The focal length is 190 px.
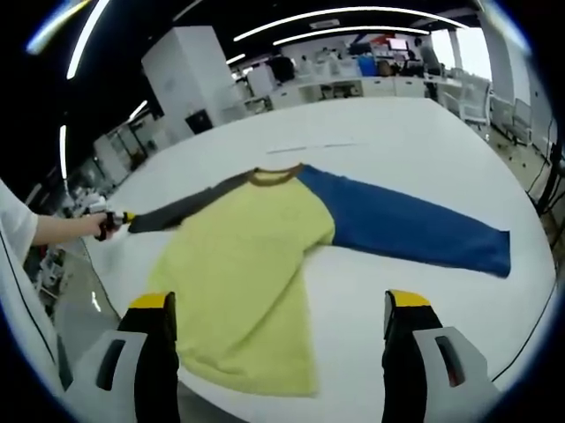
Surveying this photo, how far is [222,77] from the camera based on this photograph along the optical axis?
2535mm

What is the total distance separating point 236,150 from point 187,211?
332 mm

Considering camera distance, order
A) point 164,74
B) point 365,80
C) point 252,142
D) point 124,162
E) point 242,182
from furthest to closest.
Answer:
point 124,162 > point 164,74 > point 365,80 > point 252,142 > point 242,182

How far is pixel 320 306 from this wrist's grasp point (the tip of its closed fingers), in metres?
0.091

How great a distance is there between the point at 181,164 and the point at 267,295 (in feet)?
2.727

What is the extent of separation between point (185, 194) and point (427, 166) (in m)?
0.644

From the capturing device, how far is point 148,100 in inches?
96.92

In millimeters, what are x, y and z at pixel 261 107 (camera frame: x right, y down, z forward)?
(-335, -2029, 3244)

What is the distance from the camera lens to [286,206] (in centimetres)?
33.1

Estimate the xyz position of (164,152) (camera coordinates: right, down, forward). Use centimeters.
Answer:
(-101.4, -52.5, 138.3)

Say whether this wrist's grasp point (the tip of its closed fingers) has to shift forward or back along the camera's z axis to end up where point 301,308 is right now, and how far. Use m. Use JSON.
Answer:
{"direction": "forward", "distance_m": 0.066}

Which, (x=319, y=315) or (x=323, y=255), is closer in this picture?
(x=319, y=315)

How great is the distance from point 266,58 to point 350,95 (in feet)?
9.077

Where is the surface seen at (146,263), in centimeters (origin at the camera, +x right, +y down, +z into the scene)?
(-30.9, 12.0, 34.5)

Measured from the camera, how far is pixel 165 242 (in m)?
0.376

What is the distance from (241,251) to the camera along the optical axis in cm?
27.9

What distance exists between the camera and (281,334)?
176 millimetres

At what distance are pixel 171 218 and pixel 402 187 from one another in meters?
0.529

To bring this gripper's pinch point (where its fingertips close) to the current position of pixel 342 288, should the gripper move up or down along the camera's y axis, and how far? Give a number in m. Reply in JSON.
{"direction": "down", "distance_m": 0.035}

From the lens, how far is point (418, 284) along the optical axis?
163 mm

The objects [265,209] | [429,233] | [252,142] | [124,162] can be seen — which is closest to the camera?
[429,233]

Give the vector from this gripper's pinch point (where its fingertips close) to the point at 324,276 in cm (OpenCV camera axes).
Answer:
(4.5, 2.5, 9.1)

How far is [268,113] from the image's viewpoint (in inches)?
39.64

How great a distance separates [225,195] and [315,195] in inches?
8.45

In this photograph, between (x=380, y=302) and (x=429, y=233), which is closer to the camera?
(x=380, y=302)

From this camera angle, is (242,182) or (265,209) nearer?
(265,209)

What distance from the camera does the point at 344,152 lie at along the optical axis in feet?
1.368
